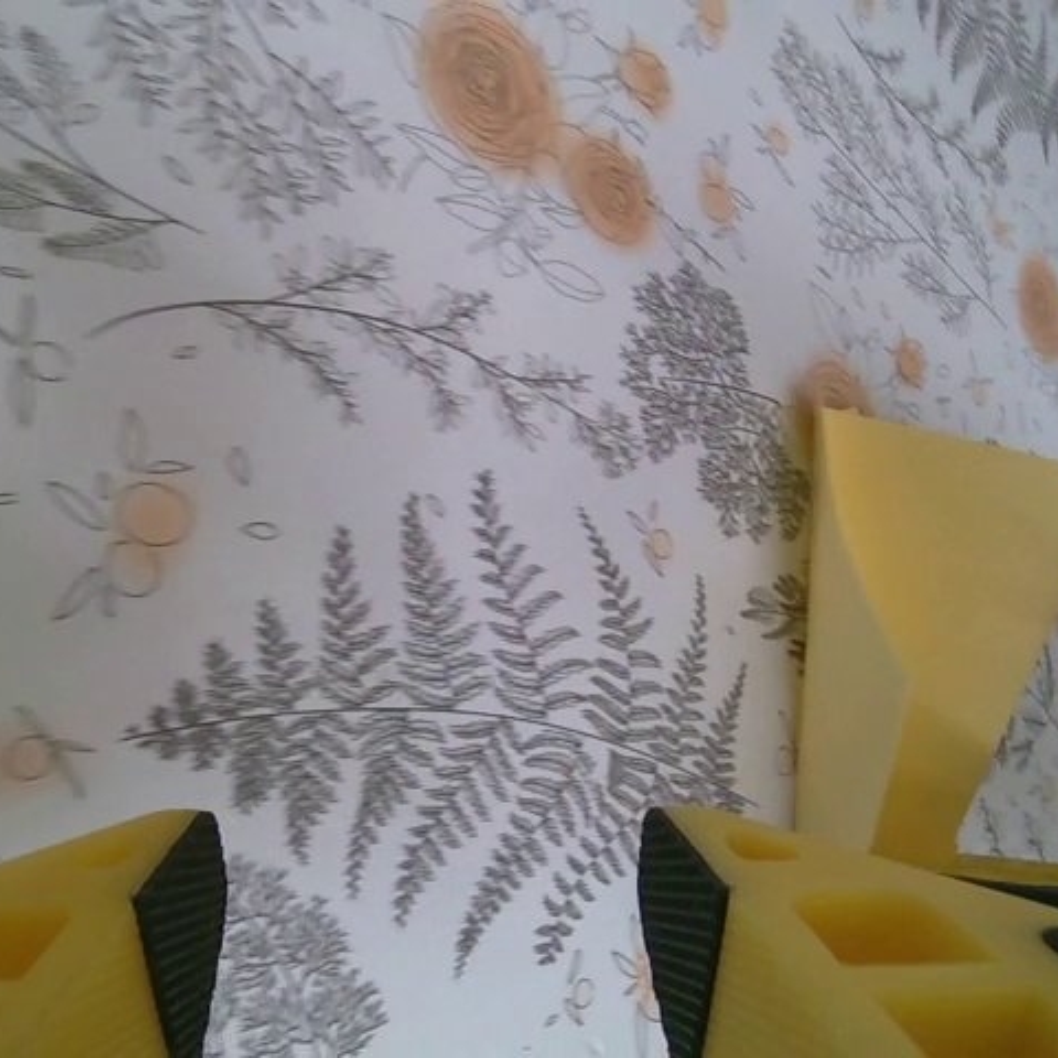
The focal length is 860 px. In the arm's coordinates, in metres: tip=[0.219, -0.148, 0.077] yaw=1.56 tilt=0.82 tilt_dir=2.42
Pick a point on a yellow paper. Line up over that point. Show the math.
Yellow paper: at (953, 541)
Spot straight below the gripper: (211, 774)
Offset right in the image: about 0.199 m
Offset up in the image: about 0.048 m
Image right, in the arm's axes = (cos(yaw), sin(yaw)) = (cos(1.56), sin(1.56)) = (0.011, 1.000)
Image up, in the arm's axes = (-sin(yaw), cos(yaw)) = (-1.000, 0.011)
Move = offset right * image right + offset up * image up = 0.199 * (0.011, 1.000) + 0.048 * (-1.000, 0.011) = (-0.046, 0.200) m
Goal = tip + move = (0.219, -0.148) + (-0.046, 0.200) = (0.173, 0.052) m
Distance to move = sqrt((-0.046)^2 + 0.200^2) = 0.205 m
Lined up already (within 0.02 m)? 0.205 >= 0.02, so no
